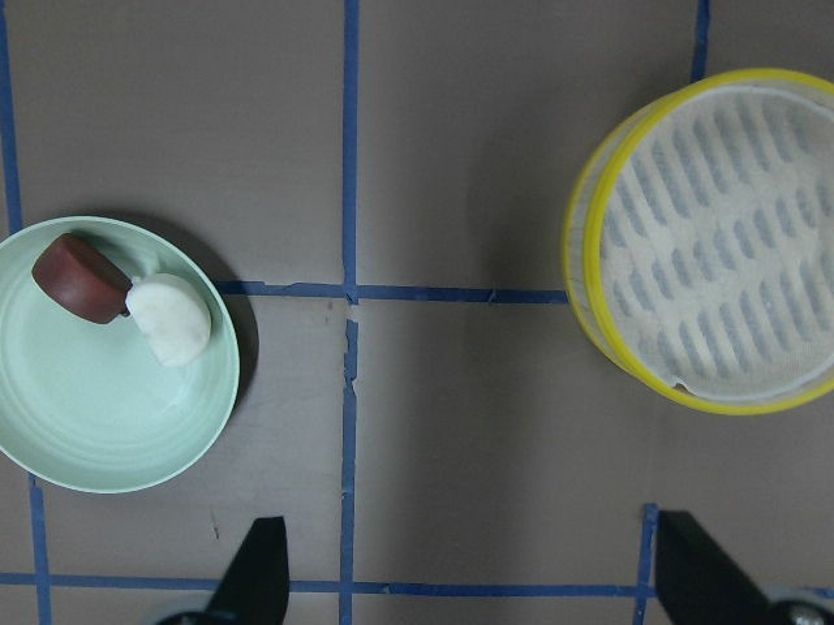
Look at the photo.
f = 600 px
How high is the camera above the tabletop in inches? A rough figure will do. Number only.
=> 18
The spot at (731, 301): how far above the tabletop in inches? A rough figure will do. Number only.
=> 1
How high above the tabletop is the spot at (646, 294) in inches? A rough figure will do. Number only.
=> 1
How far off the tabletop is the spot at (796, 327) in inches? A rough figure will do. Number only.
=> 1
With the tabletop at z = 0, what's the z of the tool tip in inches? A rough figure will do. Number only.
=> 12
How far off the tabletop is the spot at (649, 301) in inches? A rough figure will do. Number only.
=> 1
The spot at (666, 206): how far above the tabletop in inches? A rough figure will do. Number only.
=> 1
